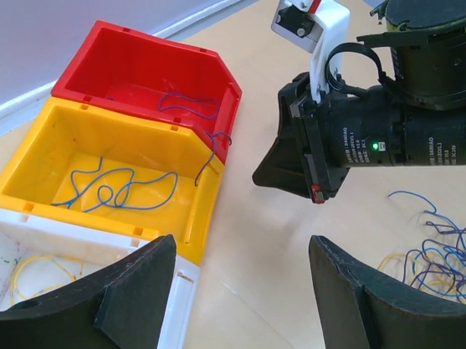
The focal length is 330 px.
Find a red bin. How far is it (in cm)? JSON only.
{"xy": [124, 70], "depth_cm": 41.4}
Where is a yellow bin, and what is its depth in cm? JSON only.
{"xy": [90, 166], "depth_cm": 36.8}
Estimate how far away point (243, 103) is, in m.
0.46
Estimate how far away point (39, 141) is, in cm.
30.1
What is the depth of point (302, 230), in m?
0.39
